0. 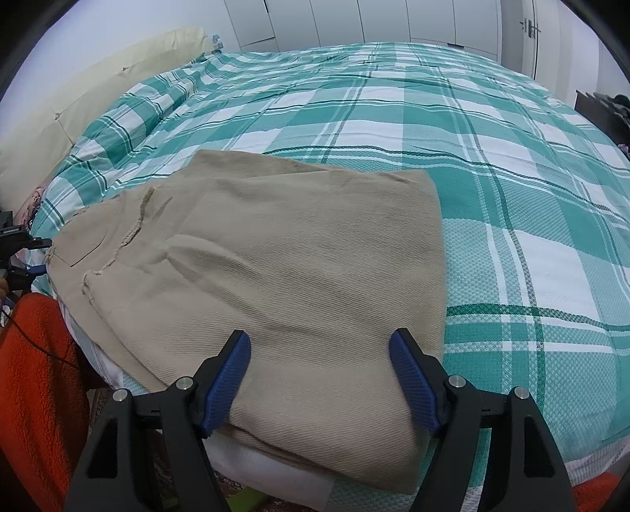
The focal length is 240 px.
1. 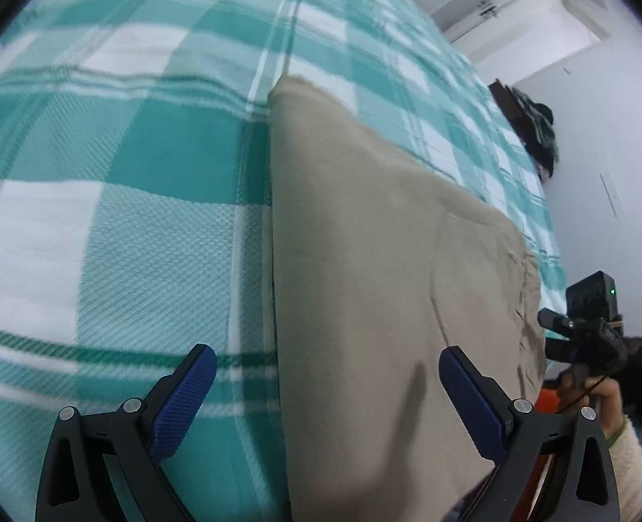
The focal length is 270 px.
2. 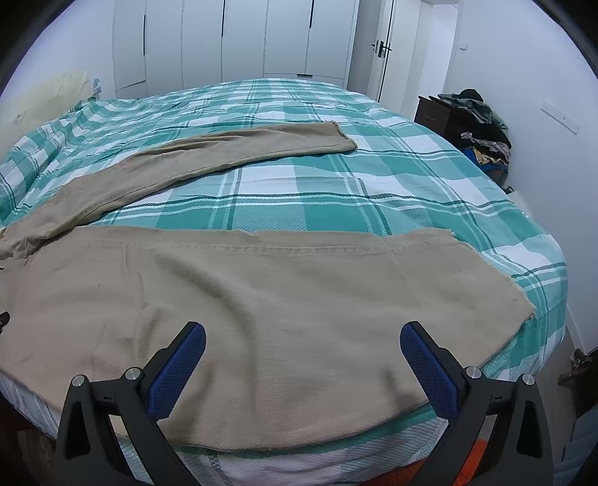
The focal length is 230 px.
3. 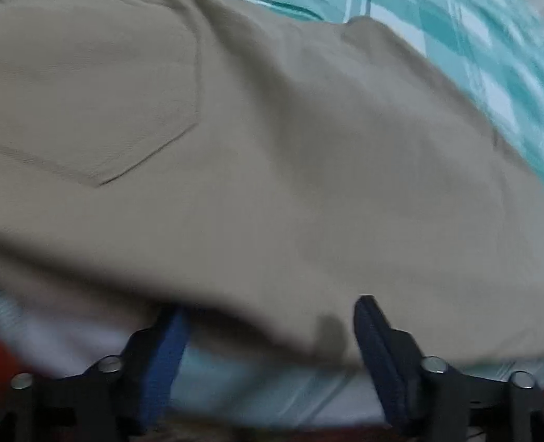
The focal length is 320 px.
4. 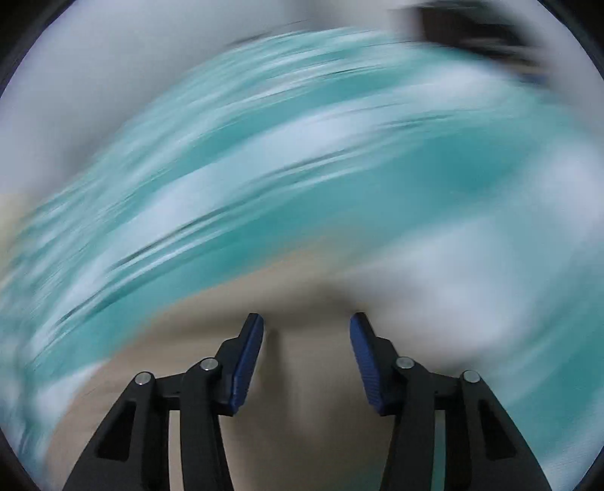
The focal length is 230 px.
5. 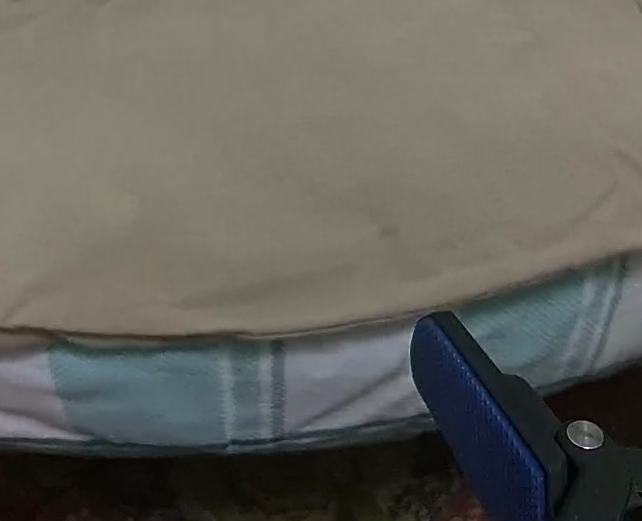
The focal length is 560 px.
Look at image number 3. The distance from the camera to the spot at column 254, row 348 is 13 centimetres.
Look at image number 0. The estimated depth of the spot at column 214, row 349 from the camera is 11 centimetres.
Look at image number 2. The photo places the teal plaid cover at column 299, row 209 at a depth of 25 centimetres.
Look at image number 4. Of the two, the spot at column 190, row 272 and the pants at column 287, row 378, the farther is the spot at column 190, row 272.
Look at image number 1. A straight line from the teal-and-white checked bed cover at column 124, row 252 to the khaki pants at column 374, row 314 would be 11 centimetres long.
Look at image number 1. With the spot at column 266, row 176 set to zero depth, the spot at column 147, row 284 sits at -5 centimetres.
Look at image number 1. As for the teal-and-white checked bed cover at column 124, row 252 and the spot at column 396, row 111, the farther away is the spot at column 396, row 111.
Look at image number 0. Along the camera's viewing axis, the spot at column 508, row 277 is 12 centimetres out.
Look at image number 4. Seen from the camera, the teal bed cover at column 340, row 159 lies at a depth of 15 centimetres.
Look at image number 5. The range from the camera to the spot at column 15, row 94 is 24 centimetres.
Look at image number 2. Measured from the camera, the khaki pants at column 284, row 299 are 16 centimetres away.
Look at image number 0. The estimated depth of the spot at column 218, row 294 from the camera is 13 centimetres.
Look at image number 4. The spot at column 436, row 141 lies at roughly 14 centimetres from the camera.
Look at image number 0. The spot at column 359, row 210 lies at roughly 15 centimetres from the camera.
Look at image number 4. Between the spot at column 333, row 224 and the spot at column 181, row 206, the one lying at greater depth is the spot at column 181, row 206.
